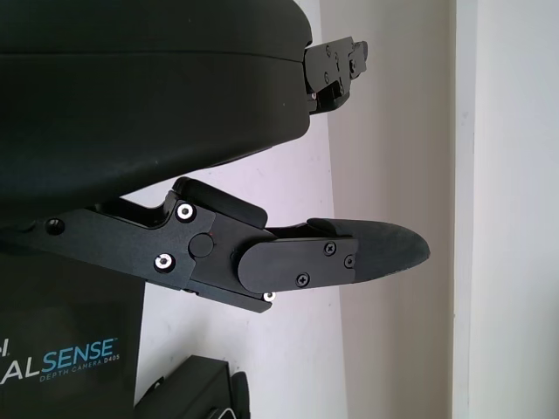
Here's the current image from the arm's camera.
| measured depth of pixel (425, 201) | 532 mm. |
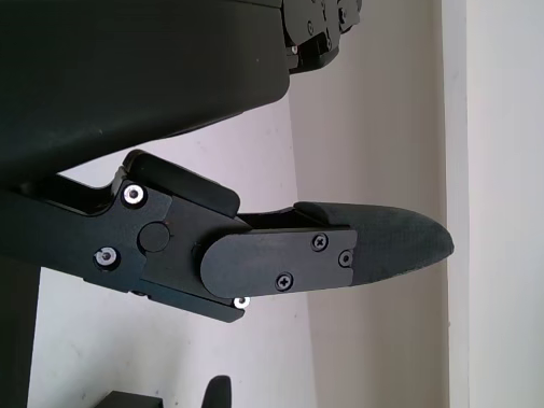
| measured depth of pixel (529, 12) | 452 mm. |
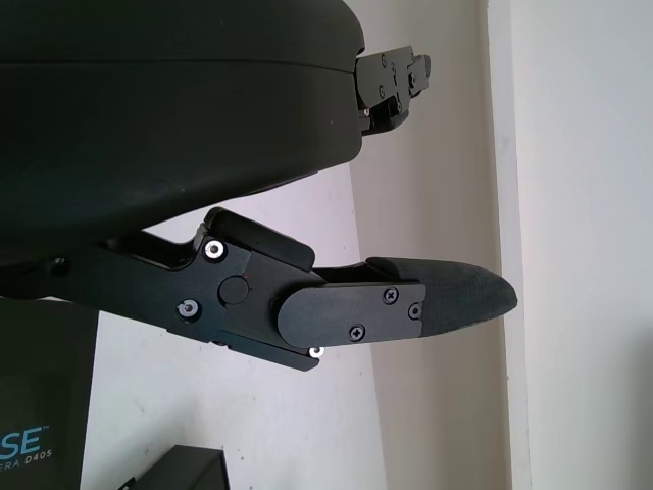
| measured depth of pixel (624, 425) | 516 mm. |
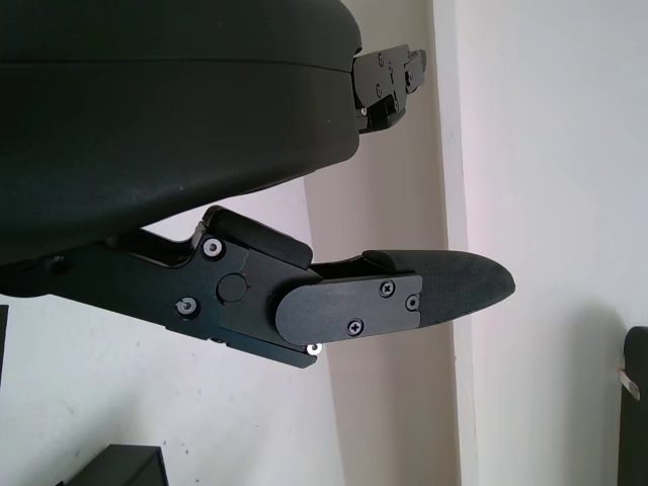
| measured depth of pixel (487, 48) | 473 mm. |
